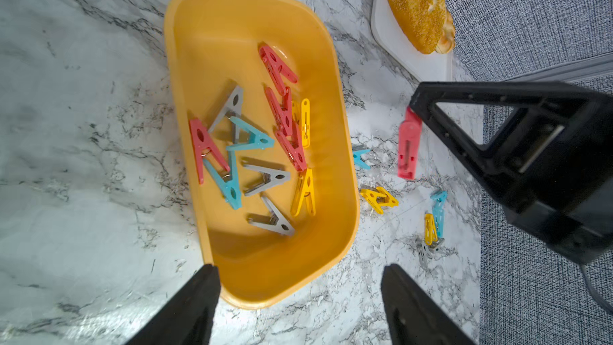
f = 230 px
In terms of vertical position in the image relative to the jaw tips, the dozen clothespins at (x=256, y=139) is further up.
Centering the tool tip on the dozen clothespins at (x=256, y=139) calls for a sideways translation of 4 cm to the left.
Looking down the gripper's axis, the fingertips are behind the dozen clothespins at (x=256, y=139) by 15 cm.
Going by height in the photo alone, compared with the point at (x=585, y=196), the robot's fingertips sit lower.
